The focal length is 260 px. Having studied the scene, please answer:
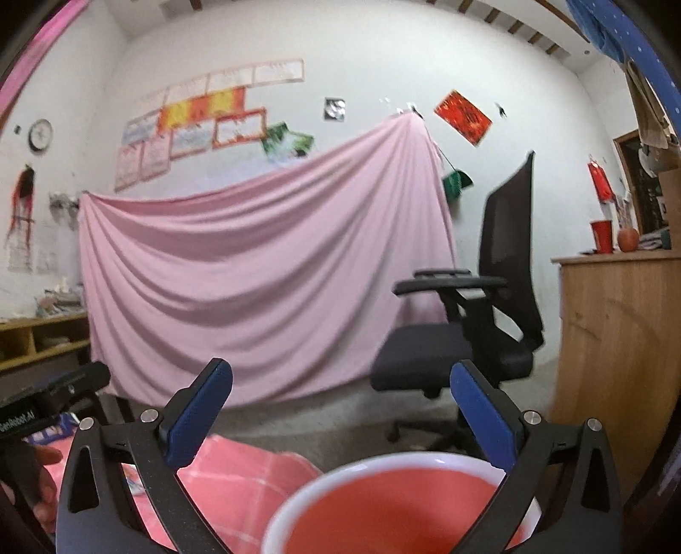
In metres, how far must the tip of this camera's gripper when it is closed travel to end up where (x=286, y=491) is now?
0.266

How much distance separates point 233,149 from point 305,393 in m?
1.161

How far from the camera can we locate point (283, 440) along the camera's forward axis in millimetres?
1050

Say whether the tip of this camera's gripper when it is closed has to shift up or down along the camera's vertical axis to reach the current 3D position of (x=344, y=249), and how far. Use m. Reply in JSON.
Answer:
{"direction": "up", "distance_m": 0.183}

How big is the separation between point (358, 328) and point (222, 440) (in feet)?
2.536

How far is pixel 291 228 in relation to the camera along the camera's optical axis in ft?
3.454

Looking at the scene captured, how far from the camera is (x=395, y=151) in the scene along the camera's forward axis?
109.3 centimetres

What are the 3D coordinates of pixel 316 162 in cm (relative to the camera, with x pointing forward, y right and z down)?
(106.1, -9.8, -53.7)

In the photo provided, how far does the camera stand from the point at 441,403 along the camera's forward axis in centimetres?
115.7

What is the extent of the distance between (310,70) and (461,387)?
62.98 inches

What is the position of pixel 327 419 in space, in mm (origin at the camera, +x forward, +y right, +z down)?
(1106, -48, 624)

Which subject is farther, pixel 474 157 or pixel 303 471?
pixel 474 157

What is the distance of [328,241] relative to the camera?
1044 mm

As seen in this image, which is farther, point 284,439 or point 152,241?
point 284,439

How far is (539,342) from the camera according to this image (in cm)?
55.5

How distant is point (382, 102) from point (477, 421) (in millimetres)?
1478

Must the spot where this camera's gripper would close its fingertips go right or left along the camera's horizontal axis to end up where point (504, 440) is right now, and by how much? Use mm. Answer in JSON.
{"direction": "right", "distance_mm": 52}

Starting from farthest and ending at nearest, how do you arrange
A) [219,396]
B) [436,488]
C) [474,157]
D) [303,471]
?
[474,157] → [303,471] → [436,488] → [219,396]

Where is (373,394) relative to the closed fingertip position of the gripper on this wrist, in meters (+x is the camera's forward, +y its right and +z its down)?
(0.991, 0.160, 0.465)

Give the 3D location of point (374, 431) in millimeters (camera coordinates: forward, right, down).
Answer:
(1053, 166, 667)

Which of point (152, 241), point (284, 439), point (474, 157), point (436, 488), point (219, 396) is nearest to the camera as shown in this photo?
point (219, 396)

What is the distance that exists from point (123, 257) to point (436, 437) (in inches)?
63.44

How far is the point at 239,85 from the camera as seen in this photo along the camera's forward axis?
1.056 m

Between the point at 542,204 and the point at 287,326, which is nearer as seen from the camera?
the point at 287,326

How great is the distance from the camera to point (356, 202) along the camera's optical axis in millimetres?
1063

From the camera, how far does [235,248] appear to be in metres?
1.028

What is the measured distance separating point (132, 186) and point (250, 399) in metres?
1.237
